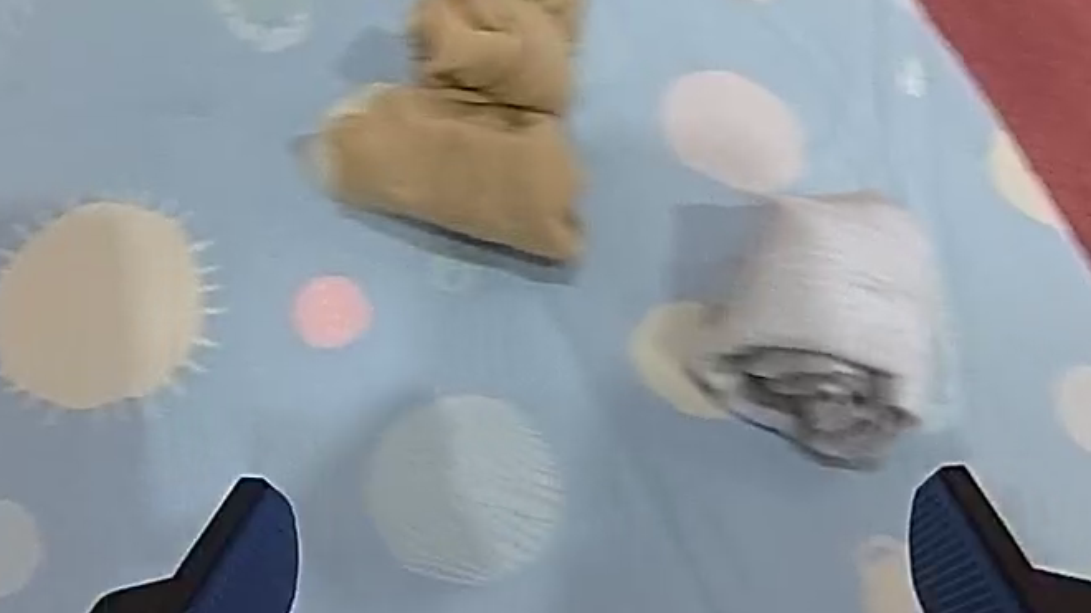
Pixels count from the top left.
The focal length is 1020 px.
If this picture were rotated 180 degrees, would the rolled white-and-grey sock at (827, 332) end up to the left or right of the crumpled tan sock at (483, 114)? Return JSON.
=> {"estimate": "left"}
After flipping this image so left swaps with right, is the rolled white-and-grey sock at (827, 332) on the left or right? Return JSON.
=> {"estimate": "left"}
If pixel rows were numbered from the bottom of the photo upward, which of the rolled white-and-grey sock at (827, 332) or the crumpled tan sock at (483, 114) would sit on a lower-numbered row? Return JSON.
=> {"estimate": "the rolled white-and-grey sock"}
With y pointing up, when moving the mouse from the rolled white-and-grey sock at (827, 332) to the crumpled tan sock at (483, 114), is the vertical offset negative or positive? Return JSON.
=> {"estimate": "positive"}
